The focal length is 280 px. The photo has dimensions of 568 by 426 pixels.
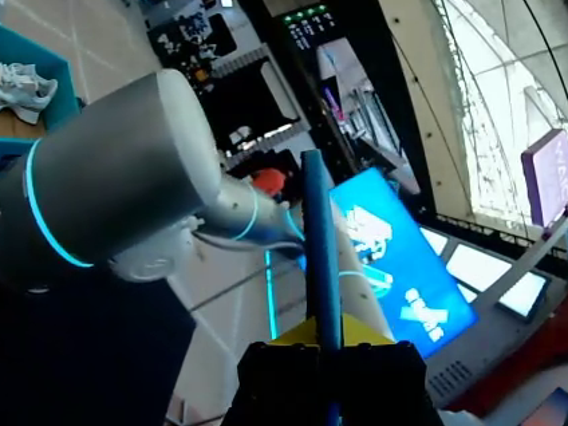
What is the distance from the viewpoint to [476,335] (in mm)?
2200

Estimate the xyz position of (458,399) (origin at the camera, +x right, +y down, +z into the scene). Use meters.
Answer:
(1.425, 1.679, 1.726)

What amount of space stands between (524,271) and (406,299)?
3.981 feet

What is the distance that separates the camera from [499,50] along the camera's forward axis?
3424mm

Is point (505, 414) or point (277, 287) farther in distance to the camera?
point (277, 287)

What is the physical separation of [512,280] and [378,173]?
4.485ft

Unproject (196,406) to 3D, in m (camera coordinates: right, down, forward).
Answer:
(-0.692, 1.354, 1.611)

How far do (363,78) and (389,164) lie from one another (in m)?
2.19

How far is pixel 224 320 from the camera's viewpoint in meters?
3.05

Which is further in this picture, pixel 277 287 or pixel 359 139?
pixel 359 139

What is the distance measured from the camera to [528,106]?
329.9 cm

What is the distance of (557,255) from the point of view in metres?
2.56

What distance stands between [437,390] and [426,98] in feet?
17.96

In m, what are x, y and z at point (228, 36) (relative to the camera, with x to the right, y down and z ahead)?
(-1.556, -4.258, 5.934)

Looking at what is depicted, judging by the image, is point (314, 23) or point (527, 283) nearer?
point (527, 283)

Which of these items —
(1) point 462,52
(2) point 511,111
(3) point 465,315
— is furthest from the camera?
(1) point 462,52

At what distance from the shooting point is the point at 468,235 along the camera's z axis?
5.01m

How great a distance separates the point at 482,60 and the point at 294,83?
436.2 centimetres

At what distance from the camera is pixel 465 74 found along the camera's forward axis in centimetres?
448.7

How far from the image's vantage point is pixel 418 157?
19.737 feet

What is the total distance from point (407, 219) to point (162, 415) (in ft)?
4.59

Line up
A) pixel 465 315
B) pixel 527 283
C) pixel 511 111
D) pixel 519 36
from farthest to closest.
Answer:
pixel 511 111, pixel 519 36, pixel 527 283, pixel 465 315

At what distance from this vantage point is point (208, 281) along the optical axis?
321.8cm
